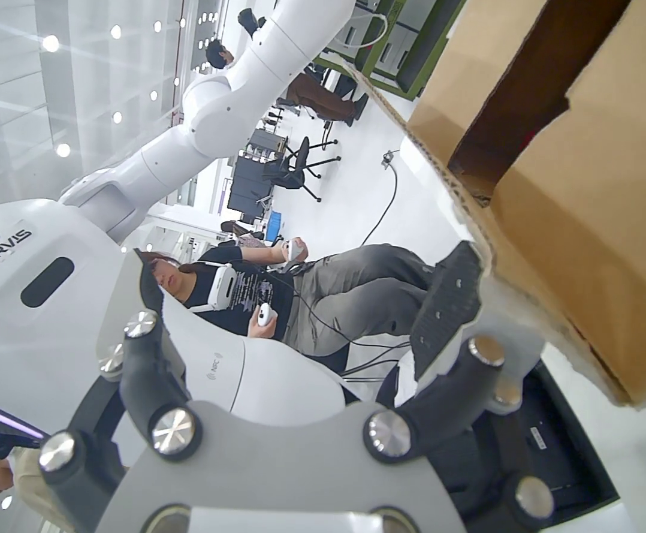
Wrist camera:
Between the spot at (47, 14) and the spot at (148, 410), the object deeper in the scene is the spot at (47, 14).
Of the spot at (387, 398) and the spot at (173, 493), nearest the camera position is the spot at (173, 493).
Seen from the camera, the spot at (470, 73) lies at a depth of 22.1 centimetres.
